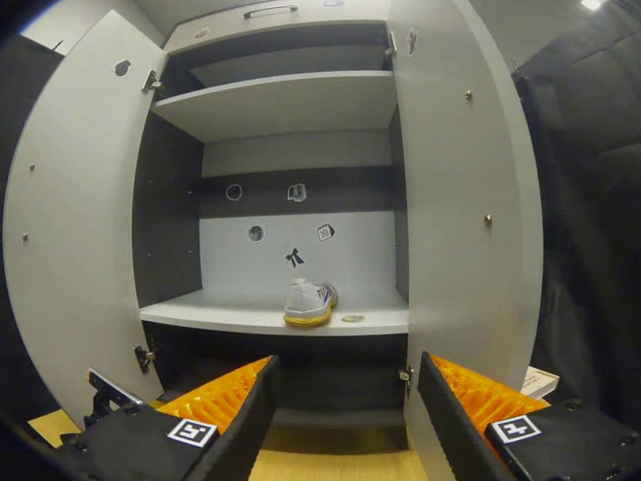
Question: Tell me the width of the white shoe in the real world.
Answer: 2.5 in

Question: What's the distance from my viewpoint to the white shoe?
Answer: 15.1 in

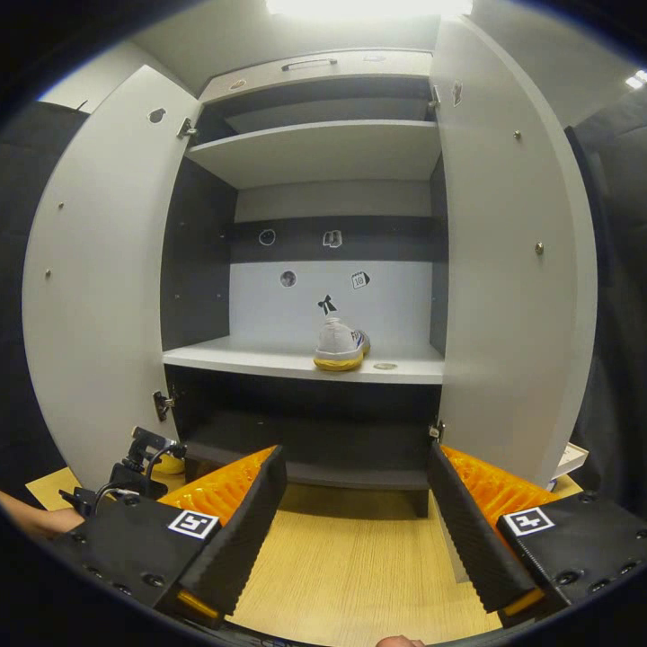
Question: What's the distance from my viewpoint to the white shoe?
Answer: 15.3 in

